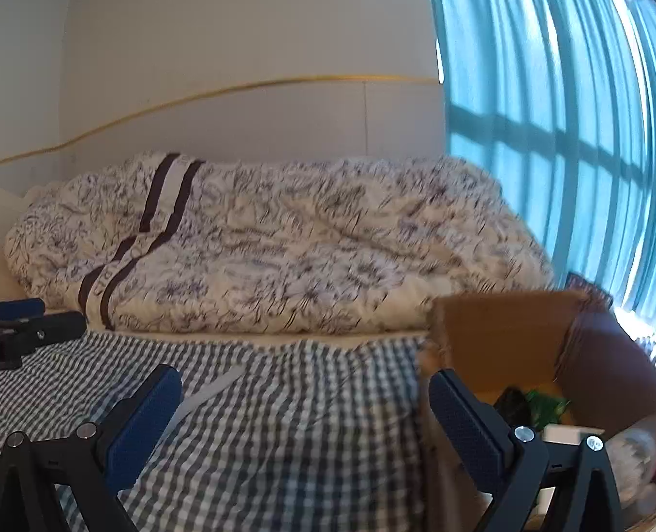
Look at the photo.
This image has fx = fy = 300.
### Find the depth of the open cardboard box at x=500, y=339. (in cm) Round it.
29 cm or so.

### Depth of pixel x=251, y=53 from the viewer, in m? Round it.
Approximately 1.00 m.

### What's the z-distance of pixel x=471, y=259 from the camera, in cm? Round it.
Pixel x=471, y=259 sits about 47 cm away.

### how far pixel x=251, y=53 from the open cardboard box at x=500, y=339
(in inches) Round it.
Approximately 52 in.

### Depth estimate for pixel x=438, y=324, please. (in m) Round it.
Somewhere near 0.25 m.

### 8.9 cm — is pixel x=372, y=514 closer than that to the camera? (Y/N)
N

